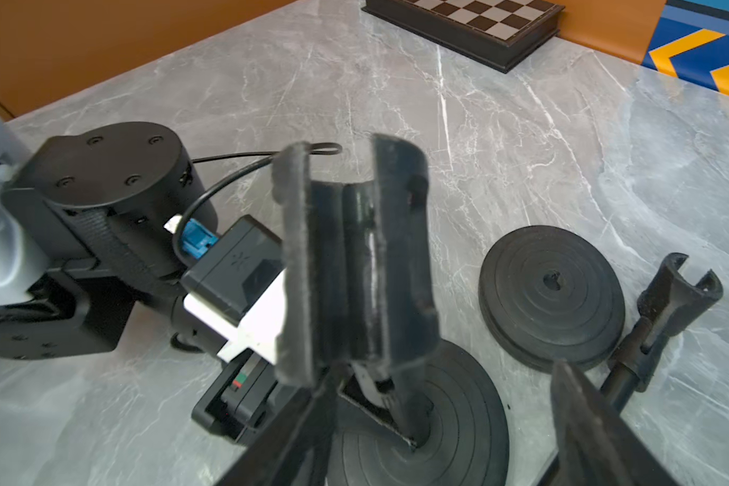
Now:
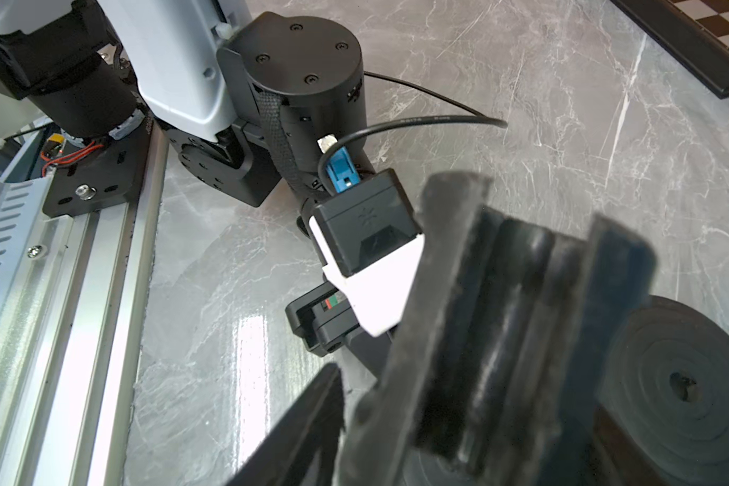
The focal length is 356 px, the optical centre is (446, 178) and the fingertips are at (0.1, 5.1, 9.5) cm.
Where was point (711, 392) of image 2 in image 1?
[570, 273]
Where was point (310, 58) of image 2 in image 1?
[124, 162]
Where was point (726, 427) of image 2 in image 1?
[586, 290]
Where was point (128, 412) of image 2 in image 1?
out of view
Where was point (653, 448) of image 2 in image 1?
[551, 334]
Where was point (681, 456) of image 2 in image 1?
[570, 328]
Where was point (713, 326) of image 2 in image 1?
[557, 229]
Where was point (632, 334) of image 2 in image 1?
[508, 264]
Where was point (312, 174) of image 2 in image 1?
[173, 274]
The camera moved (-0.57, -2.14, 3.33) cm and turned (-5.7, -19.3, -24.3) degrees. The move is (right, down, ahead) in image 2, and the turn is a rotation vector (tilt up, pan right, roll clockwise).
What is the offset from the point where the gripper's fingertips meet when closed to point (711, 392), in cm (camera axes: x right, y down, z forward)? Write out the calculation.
In image 1: (570, 273)
Lens distortion: small, but non-square pixels can throw off triangulation
Depth ≈ 21.0 cm
Right of the camera ≈ 15.7 cm
Down from the camera ≈ 11.8 cm
Offset = (right, down, depth) - fingertips = (15.7, 11.8, 21.0) - (0.1, 5.1, 9.5) = (15.6, 6.7, 11.5) cm
Between the fingers? no
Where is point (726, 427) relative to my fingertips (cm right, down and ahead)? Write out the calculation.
In image 1: (586, 290)
Lens distortion: small, but non-square pixels can throw off triangulation
Depth ≈ 20.0 cm
Right of the camera ≈ 15.7 cm
Down from the camera ≈ 13.1 cm
Offset = (right, down, depth) - fingertips = (15.7, 13.1, 20.0) - (0.1, 5.1, 9.5) = (15.6, 8.0, 10.5) cm
Between the fingers? no
